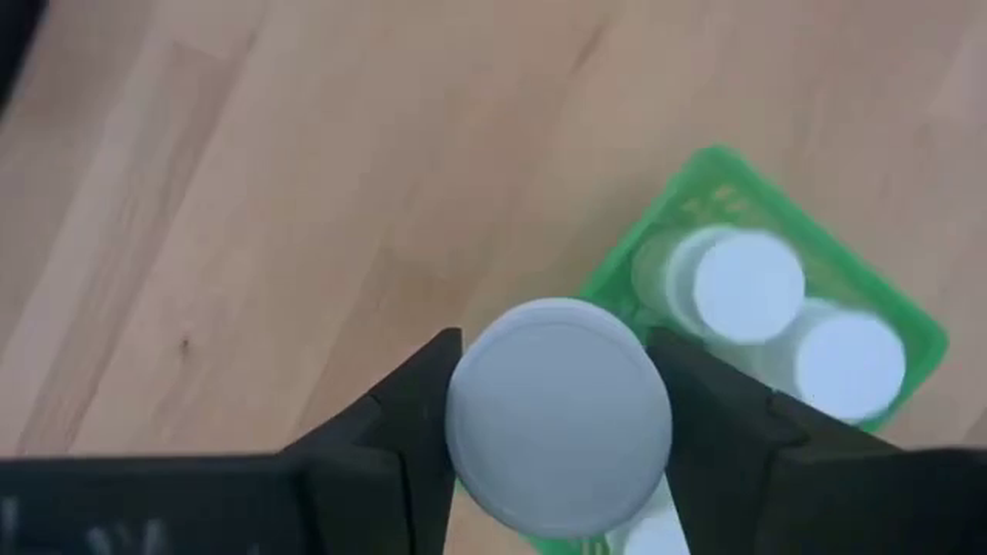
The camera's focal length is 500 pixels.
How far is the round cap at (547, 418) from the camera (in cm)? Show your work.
Physical span ≈ 3.7 cm
Opposite edges: (446, 418), (671, 418)
Span in pixels = 671 − 446 = 225 px
Distance = focal length × physical span / span in pixels = 500 × 3.7 / 225 = 8.2 cm
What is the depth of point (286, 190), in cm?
23.4
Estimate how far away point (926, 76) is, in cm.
22.4
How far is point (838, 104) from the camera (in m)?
0.23
